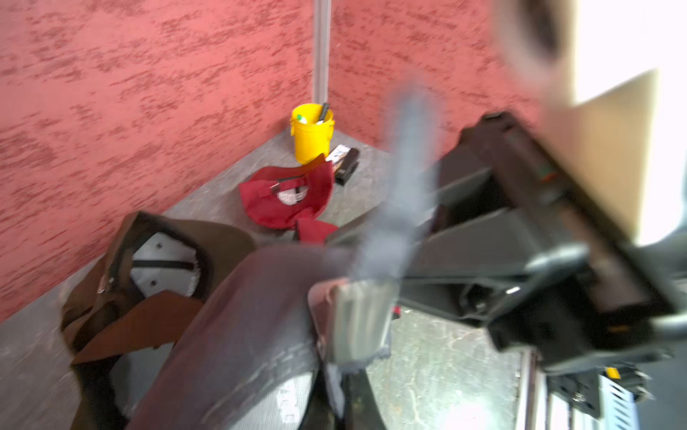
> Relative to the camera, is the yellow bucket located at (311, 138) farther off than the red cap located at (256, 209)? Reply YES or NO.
YES
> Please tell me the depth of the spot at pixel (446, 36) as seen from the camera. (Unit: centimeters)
53.4 cm
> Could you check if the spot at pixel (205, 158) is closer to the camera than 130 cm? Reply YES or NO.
YES
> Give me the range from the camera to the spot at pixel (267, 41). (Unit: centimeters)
55.2 cm
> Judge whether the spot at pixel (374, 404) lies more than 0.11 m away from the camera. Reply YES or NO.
NO
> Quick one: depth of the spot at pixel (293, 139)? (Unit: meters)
0.716 m
